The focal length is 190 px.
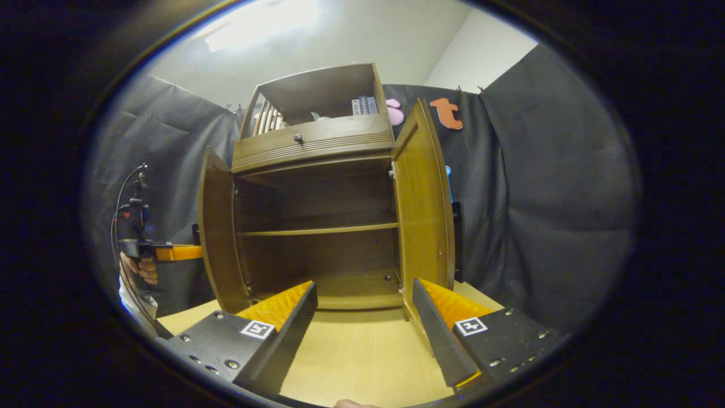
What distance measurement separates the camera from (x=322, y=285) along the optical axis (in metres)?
0.749

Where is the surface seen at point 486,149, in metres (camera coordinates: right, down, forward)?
(0.765, -0.406, 0.881)

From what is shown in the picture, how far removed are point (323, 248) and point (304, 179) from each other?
1.365 ft

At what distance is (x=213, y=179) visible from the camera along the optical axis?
41.3cm

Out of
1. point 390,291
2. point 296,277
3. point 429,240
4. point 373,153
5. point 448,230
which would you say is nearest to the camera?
point 448,230

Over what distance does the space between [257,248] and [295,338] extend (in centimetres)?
69.7

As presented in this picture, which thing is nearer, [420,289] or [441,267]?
[420,289]

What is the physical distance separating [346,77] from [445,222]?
90.8 cm

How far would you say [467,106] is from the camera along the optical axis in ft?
3.036

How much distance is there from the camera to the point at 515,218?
78.8 cm

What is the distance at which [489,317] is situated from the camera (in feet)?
0.208

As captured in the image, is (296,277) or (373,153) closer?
(373,153)

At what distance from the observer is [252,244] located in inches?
24.21

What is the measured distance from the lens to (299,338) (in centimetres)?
8.3

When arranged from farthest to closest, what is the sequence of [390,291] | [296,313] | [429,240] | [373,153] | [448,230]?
[390,291] → [373,153] → [429,240] → [448,230] → [296,313]

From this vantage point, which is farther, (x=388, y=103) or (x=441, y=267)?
(x=388, y=103)

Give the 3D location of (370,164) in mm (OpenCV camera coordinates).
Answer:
(24, -169, 602)

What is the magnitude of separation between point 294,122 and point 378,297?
3.763 ft

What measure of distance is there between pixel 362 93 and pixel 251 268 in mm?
1113

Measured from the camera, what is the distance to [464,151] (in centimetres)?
91.9

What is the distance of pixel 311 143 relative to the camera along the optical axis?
528 mm

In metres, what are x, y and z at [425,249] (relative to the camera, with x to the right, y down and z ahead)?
(0.114, 0.086, 0.313)

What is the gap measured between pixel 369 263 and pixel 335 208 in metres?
0.369
